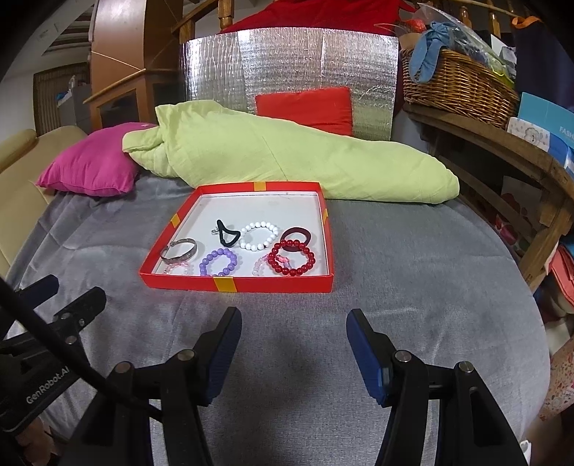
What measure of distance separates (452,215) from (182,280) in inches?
21.60

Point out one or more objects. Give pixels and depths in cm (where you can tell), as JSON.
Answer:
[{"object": "black hair tie", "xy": [226, 234]}, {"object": "white bead bracelet", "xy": [259, 235]}, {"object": "purple bead bracelet", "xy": [218, 262]}, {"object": "red tray", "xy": [236, 284], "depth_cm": 26.0}, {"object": "red bead bracelet", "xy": [292, 259]}, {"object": "silver bangle", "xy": [178, 249]}]

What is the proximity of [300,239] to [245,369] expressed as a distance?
20.9 centimetres

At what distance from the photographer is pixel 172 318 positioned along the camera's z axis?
23.6 centimetres

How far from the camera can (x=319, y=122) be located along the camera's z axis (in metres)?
0.86

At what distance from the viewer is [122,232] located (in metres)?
0.40

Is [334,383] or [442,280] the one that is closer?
[334,383]

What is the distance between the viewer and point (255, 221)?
39.3 cm

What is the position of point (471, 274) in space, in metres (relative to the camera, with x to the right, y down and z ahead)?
(0.305, 0.061, 0.277)

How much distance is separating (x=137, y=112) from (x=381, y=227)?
108.3 centimetres

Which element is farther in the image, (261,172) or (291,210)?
(261,172)

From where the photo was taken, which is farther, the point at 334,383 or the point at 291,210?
the point at 291,210

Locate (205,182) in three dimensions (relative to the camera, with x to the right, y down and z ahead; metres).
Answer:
(-0.187, -0.119, 0.491)

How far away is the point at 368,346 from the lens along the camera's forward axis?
0.256 feet

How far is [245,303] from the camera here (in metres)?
0.26

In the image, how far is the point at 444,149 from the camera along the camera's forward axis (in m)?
0.86

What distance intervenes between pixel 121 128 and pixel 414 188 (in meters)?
0.91

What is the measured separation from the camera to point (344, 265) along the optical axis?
30.3 centimetres
